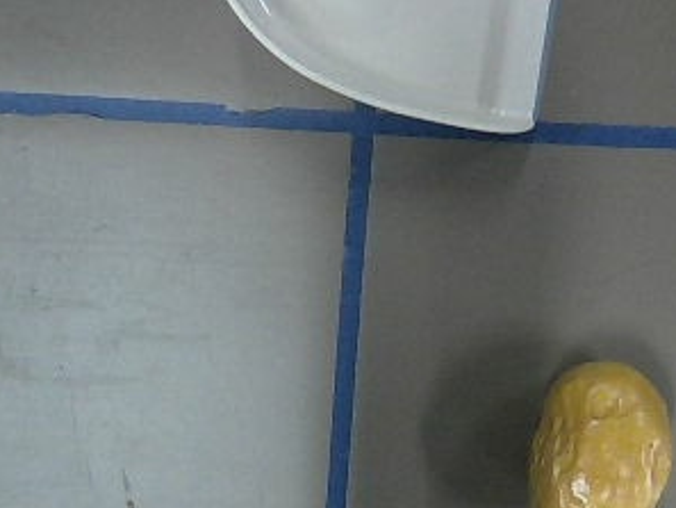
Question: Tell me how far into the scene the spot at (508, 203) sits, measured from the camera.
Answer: 0.510m.

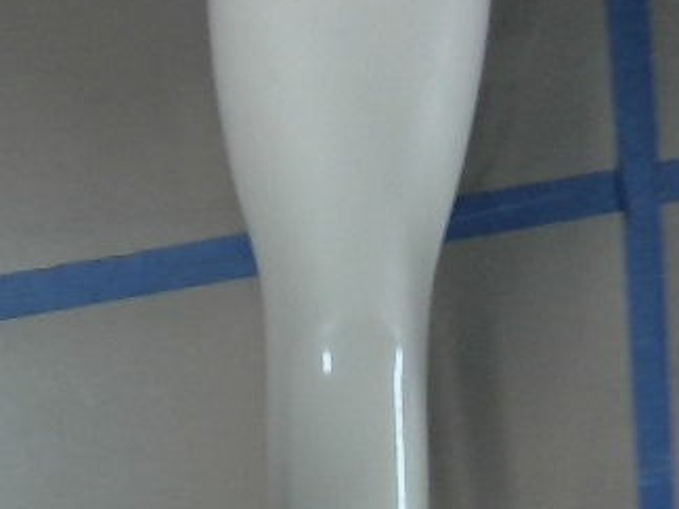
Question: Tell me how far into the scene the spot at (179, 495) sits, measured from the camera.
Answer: 0.222m.

